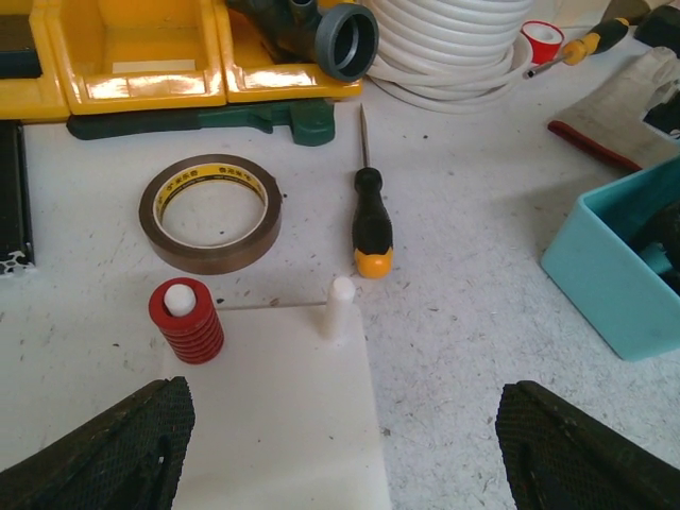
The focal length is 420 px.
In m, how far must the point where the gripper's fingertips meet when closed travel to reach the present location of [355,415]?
0.145

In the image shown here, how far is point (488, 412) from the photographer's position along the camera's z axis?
25.6 centimetres

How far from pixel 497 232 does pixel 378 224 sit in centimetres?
11.1

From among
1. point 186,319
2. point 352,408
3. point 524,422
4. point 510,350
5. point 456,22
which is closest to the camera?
point 524,422

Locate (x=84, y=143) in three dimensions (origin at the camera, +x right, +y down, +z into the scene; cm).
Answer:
(-21.9, -9.7, 34.1)

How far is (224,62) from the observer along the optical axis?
1.108ft

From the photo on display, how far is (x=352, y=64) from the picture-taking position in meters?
0.347

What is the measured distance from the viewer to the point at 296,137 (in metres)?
0.359

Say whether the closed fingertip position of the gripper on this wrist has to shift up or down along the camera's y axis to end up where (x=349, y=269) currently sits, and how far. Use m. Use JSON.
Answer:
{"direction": "up", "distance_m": 0.027}

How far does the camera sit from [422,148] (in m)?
0.384

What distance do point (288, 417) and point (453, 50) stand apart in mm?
335

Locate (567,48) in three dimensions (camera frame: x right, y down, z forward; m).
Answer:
(0.261, -0.250, 0.482)

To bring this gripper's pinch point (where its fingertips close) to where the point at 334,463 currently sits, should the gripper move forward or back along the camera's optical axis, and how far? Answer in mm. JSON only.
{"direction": "forward", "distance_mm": 121}

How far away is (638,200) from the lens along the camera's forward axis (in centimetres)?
29.0

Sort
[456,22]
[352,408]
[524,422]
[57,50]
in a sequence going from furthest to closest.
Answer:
[456,22]
[57,50]
[352,408]
[524,422]

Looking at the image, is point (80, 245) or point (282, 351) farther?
point (80, 245)

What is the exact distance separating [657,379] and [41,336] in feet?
1.321

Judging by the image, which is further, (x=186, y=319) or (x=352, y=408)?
(x=352, y=408)

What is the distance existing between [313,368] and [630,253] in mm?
201

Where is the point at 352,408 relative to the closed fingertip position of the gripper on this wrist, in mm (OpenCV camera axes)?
(2, 50, 137)

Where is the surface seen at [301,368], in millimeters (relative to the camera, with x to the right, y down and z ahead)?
(-27, 63, 244)

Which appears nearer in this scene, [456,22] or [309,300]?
[309,300]

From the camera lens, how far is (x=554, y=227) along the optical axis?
0.347 m

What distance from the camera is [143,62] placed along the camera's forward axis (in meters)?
0.402

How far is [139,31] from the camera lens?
0.428 meters

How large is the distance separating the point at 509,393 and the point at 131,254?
0.275m

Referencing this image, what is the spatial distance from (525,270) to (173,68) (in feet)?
1.225
